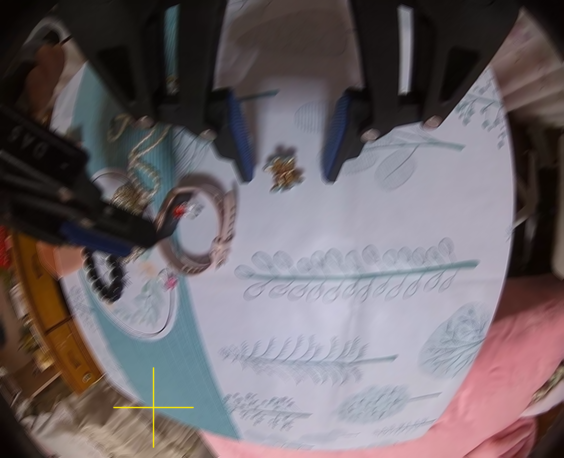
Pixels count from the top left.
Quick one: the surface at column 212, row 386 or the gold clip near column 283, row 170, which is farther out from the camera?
surface at column 212, row 386
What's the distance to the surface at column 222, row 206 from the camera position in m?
0.142
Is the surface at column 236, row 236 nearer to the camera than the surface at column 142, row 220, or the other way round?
surface at column 142, row 220
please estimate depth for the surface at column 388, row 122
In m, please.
0.068
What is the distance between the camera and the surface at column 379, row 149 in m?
0.125
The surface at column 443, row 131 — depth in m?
0.112
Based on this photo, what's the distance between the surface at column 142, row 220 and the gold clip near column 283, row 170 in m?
0.092
